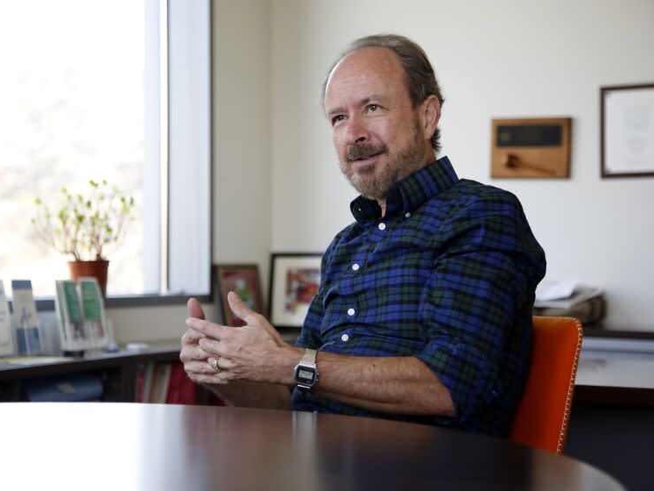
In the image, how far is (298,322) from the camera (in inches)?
167

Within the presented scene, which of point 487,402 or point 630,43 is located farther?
point 630,43

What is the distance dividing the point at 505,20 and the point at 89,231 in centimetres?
214

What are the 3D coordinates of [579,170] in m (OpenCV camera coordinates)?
(1.14, -0.34, 3.80)

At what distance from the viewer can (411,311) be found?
166 cm

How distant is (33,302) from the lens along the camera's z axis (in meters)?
2.97

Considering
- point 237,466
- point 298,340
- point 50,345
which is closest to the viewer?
point 237,466

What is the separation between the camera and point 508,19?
396 centimetres

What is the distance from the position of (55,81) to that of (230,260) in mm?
1269

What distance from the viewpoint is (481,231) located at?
1579 millimetres

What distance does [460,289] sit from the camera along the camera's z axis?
1536mm

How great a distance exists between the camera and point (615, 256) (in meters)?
3.72

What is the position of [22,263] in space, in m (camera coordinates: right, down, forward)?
(-1.17, 0.07, 3.25)

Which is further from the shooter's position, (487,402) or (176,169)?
(176,169)

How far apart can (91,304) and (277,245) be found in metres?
1.50

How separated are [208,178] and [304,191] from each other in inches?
23.0

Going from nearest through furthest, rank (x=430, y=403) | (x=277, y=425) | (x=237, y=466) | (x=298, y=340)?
(x=237, y=466), (x=277, y=425), (x=430, y=403), (x=298, y=340)

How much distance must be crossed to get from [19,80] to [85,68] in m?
0.34

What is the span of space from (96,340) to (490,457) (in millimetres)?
2382

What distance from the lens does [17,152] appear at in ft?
10.6

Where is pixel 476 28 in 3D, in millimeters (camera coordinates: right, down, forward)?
(717, -1037, 4033)

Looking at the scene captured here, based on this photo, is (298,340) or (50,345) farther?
(50,345)

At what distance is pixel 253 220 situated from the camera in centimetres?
436
